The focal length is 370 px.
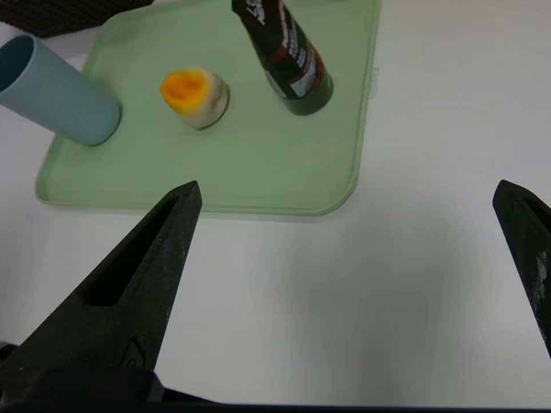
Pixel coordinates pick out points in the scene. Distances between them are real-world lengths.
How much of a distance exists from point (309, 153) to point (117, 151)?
225 millimetres

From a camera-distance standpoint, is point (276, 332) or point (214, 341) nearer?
point (276, 332)

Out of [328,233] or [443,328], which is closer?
[443,328]

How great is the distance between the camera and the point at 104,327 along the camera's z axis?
0.071 metres

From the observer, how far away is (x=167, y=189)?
364 mm

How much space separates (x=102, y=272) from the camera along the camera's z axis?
3.30 inches

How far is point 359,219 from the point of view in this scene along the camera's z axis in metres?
0.269

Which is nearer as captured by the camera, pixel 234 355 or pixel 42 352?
pixel 42 352

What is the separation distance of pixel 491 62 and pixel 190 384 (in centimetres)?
33.2

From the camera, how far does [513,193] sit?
0.326ft

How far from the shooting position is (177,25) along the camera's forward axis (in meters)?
0.447

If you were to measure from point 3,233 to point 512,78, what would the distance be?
0.540 meters

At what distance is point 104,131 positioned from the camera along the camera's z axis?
423 millimetres

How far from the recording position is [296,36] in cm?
26.1

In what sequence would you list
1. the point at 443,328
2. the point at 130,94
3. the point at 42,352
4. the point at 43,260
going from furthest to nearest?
the point at 130,94
the point at 43,260
the point at 443,328
the point at 42,352

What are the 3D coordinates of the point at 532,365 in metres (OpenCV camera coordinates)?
(0.144, 0.089, 0.193)

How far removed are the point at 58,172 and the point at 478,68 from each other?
0.444m

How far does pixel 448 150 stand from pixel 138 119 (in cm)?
32.0

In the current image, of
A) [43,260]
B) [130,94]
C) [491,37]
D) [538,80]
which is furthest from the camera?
[130,94]

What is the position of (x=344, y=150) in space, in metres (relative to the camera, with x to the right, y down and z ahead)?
(0.055, -0.044, 0.293)

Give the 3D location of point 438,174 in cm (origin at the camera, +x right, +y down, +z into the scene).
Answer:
(11.5, -2.3, 25.3)

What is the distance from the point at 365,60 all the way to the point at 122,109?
278 mm

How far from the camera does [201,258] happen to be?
32.2cm
